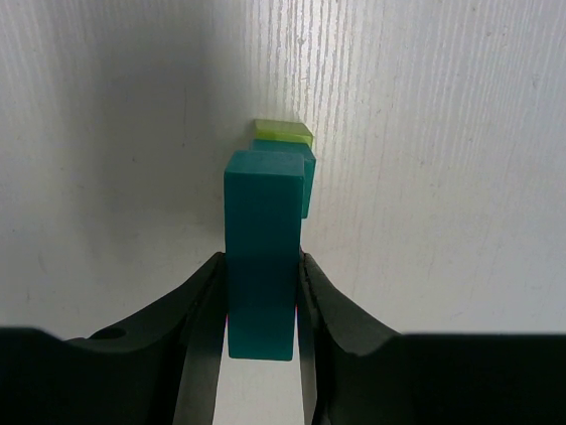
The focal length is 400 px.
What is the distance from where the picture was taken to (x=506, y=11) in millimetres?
182

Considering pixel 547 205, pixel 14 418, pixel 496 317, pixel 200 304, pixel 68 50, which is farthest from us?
pixel 496 317

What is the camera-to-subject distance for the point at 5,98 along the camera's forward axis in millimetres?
174

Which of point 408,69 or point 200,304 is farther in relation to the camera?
point 408,69

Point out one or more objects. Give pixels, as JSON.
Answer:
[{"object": "tower", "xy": [307, 177]}]

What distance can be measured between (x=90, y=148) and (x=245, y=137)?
7.4cm

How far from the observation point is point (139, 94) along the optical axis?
179mm

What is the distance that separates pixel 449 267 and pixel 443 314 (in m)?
0.037

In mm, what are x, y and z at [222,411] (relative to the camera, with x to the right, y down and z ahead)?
(-43, 139, 271)

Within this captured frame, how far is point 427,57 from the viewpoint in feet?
0.612

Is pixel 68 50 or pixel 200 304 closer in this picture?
pixel 200 304

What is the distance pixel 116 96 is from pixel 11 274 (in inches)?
4.57

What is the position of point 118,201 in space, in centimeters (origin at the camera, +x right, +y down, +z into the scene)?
(-8.4, -0.5, 19.9)

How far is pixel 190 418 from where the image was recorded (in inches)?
3.17

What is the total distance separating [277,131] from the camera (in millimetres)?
180

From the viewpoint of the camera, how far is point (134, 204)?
0.201 meters

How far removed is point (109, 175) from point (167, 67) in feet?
0.198

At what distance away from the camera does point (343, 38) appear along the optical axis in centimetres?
17.9
